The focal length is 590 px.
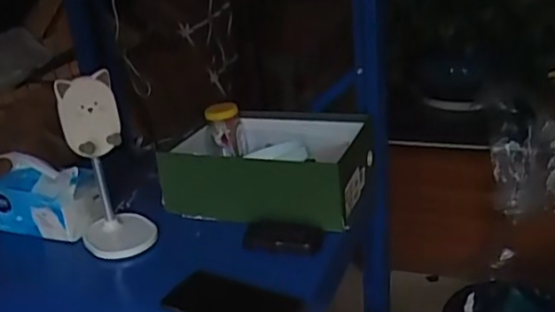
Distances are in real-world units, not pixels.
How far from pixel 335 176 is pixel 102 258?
14.25 inches

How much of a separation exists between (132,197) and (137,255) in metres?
0.134

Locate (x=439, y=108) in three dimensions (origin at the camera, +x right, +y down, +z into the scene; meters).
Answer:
(0.472, -0.138, 1.712)

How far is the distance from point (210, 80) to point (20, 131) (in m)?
0.887

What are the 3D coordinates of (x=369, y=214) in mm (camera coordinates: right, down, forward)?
(169, 109, 1082)

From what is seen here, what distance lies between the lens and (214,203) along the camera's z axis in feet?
3.004

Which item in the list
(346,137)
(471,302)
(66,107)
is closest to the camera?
(66,107)

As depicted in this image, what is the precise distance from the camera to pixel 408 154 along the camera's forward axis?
1.503 m

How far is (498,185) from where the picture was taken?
4.714ft

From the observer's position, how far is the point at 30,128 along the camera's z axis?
1151 mm

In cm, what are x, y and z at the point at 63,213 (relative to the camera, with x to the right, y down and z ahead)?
(-32.1, 8.6, 88.0)

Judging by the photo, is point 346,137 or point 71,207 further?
point 346,137

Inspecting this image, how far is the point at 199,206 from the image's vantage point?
3.060ft

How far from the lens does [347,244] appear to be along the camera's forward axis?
0.845 m

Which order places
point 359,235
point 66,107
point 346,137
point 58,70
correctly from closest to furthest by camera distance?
point 66,107, point 346,137, point 359,235, point 58,70

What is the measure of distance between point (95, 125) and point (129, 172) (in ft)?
0.674

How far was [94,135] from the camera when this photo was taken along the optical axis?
826mm

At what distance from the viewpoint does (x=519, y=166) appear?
1440 millimetres

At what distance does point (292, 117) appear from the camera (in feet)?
3.355

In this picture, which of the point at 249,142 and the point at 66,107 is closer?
the point at 66,107

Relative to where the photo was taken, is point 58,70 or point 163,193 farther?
point 58,70

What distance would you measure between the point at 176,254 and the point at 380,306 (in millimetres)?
632

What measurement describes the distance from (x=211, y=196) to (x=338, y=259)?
21.9 cm
